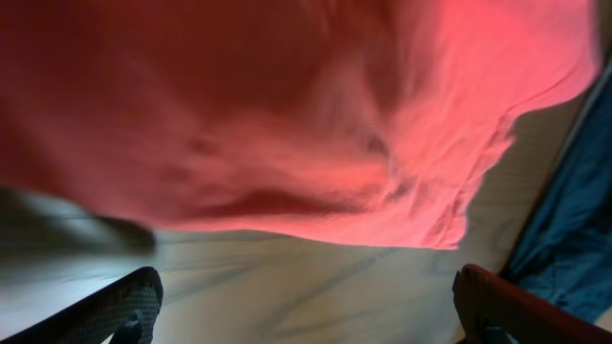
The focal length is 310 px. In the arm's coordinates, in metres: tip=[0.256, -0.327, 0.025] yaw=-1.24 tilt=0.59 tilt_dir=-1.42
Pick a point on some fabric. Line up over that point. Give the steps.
Fabric: pixel (302, 118)
Spot straight below the gripper: (256, 220)
Offset right in the image ≈ 0.021 m
Offset up in the image ≈ 0.037 m
Image right, in the arm's axes = (cos(yaw), sin(yaw)) = (cos(-1.24), sin(-1.24)) = (0.325, -0.946)
Image up, in the arm's axes = (-sin(yaw), cos(yaw)) = (0.946, 0.325)
Move = offset right × image right + offset up × image up = 0.021 × (0.325, -0.946) + 0.037 × (0.946, 0.325) = (0.042, -0.008) m
Target = tip + move = (0.256, -0.327) + (0.042, -0.008) = (0.298, -0.335) m
Length of the move = √(0.042² + (-0.008)²) = 0.043 m
Lined up already (within 0.02 m)? 0.043 ≥ 0.02, so no
